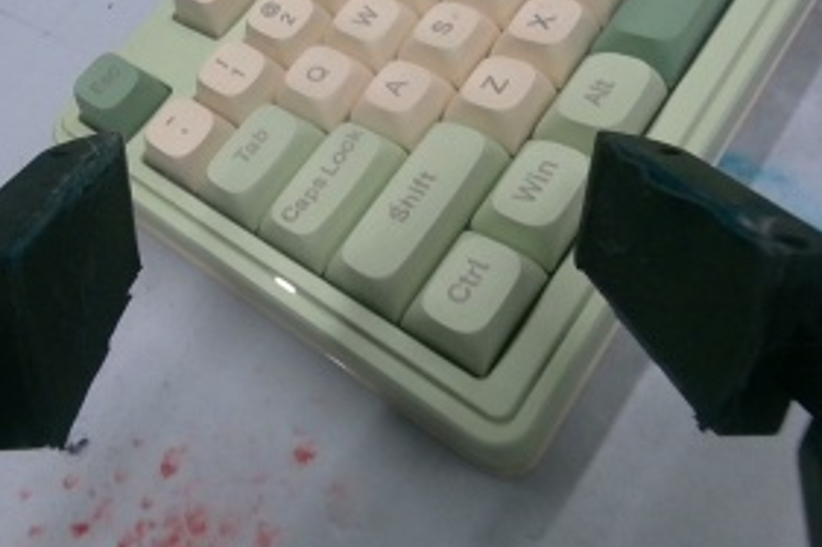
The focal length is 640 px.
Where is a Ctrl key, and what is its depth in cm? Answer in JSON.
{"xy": [481, 291], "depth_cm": 11.1}
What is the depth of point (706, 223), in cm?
7.7
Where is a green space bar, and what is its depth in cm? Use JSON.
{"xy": [674, 1], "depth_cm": 12.9}
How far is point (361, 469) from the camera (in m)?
0.130
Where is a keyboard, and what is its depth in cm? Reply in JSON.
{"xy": [434, 16], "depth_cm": 14.5}
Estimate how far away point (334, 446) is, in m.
0.134
